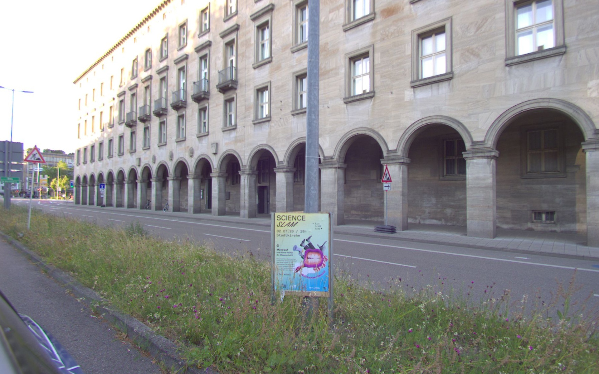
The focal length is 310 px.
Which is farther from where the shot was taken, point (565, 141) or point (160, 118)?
point (160, 118)

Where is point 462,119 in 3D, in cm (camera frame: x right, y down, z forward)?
(689, -266, 1275)

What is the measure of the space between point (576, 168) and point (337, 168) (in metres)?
10.2

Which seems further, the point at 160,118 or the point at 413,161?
the point at 160,118

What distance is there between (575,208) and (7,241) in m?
20.4

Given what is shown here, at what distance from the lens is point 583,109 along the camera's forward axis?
1031cm

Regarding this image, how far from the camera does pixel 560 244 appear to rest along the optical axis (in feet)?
34.1

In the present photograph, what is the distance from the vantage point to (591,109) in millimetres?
10198

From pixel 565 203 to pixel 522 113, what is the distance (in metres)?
4.63

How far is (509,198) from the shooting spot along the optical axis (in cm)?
1446

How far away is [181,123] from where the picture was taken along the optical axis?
29.0 meters

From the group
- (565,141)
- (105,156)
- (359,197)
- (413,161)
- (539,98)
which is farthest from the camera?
(105,156)

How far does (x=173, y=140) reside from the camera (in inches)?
1145

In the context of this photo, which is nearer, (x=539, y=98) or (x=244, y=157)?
(x=539, y=98)

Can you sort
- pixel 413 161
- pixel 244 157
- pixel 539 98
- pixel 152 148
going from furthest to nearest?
pixel 152 148
pixel 244 157
pixel 413 161
pixel 539 98

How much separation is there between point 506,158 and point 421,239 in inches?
258

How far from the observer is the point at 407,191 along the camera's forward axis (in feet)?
48.4

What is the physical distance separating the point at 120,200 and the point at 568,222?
42262 mm

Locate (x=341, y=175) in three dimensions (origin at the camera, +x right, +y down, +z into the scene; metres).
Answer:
(2.58, -0.57, 17.08)

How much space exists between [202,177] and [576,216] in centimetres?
2439

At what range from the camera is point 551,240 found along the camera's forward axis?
11.3m

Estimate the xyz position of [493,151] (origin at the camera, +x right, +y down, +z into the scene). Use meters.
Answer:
(7.63, -1.28, 11.96)

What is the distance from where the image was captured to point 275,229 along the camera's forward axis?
16.9 m
